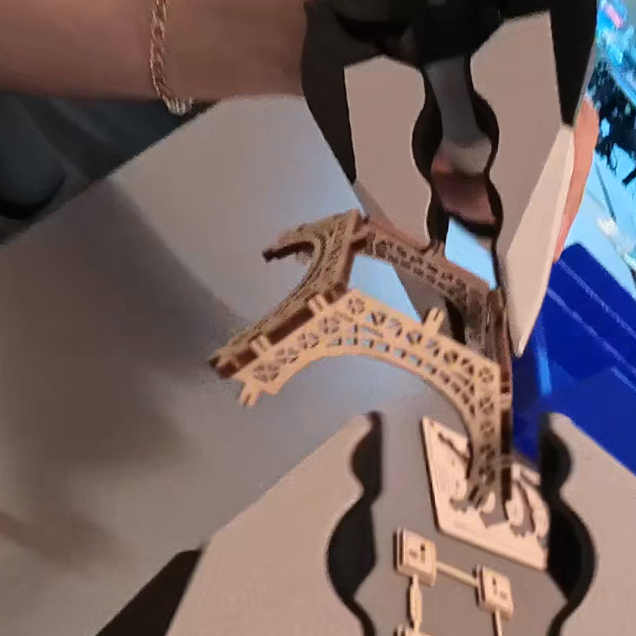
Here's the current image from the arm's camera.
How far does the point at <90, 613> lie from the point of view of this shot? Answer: 22.0 centimetres.
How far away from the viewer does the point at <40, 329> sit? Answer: 30.0 centimetres.
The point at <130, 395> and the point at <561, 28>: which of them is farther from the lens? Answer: The point at <130, 395>.
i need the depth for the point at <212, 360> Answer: 13.7 centimetres.
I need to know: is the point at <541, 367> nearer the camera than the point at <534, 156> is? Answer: Nope.
